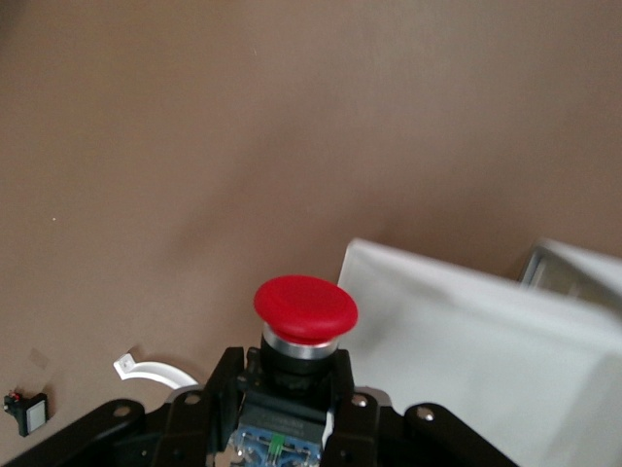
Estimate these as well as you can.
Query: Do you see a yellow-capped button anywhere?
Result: no
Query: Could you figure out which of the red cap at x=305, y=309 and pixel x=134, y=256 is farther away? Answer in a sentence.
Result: Comparing pixel x=134, y=256 and the red cap at x=305, y=309, the more distant object is pixel x=134, y=256.
